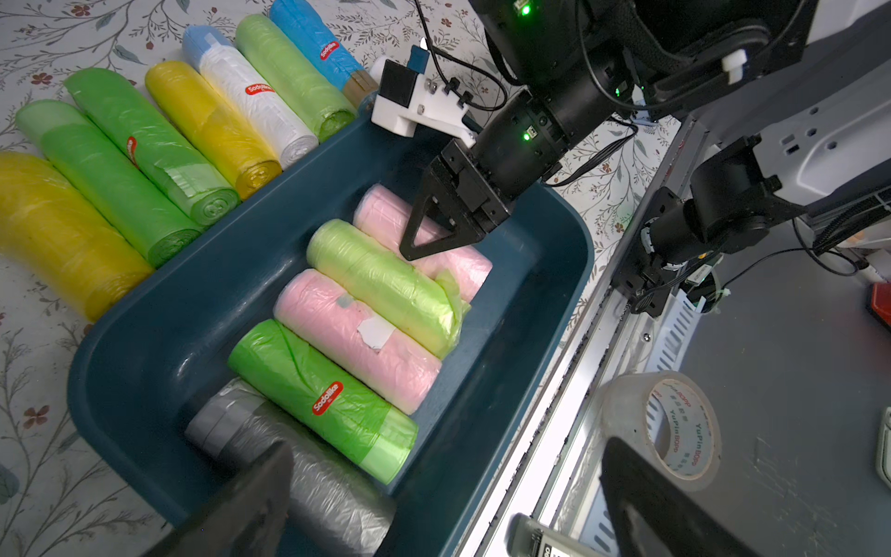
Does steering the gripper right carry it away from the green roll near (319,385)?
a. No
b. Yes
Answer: b
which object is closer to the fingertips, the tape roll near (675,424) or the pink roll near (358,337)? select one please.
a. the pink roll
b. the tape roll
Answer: a
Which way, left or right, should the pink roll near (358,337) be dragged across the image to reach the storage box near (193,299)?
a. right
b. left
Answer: b
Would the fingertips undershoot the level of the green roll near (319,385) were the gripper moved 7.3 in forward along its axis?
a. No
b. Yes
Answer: a
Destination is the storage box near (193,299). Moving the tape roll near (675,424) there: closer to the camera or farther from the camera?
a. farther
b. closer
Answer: b
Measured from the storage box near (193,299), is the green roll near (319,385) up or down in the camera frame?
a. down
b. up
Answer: a
